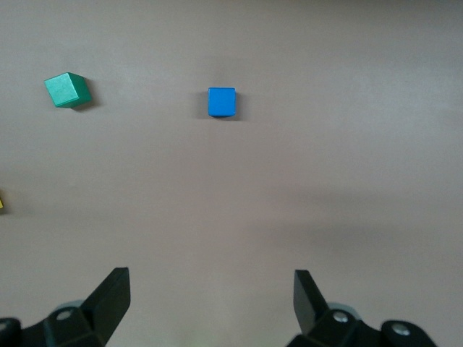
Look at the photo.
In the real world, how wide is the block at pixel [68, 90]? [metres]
About 0.065 m across.
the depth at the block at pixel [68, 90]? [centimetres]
Somewhere near 50.3 cm.
